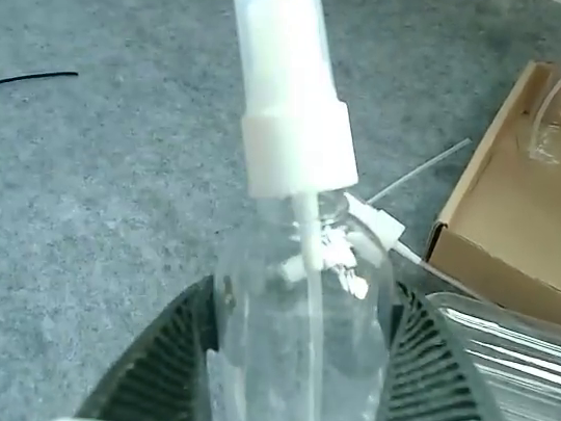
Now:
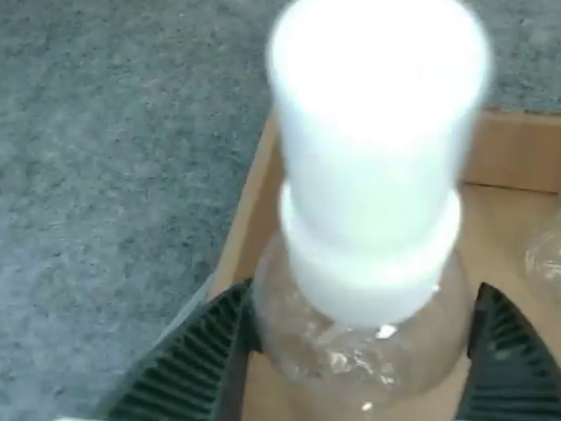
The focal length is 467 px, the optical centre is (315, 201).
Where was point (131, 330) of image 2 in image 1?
[405, 158]
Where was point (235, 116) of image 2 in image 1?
[479, 73]
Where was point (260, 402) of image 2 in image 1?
[476, 209]
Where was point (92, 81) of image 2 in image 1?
[391, 30]
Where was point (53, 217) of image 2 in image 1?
[364, 93]
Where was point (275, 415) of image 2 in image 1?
[484, 217]
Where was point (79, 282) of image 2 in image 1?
[378, 128]
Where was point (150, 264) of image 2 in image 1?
[419, 131]
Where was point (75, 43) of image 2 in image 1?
[382, 5]
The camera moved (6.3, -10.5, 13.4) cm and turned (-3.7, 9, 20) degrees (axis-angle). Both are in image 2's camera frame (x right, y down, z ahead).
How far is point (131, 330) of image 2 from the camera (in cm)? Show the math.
Same point in image 1: (405, 158)
Lens distortion: small
Without the rotation = (405, 158) rotated by (3.7, -9, -20) degrees = (307, 113)
Parallax in y = 113 - 330 = -217 px
Pixels from centre = 113 - 201 = -88 px
Depth = (focal length * move down - pixels from centre * move ahead) / parallax = (467 * (-10.5) - (-88) * 13.4) / (-217) = (-4903.5 - (-1179.2)) / (-217) = -3724.3 / (-217) = 17.2 cm
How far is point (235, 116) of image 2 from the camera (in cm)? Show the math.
Same point in image 1: (479, 73)
Lens distortion: small
Without the rotation = (479, 73) rotated by (3.7, -9, -20) degrees = (347, 10)
Parallax in x = 347 - 235 = 112 px
Pixels from centre = 347 - 315 = 32 px
Depth = (focal length * move right - pixels from centre * move ahead) / parallax = (467 * 6.3 - 32 * 13.4) / 112 = (2942.1 - 428.8) / 112 = 2513.3 / 112 = 22.4 cm
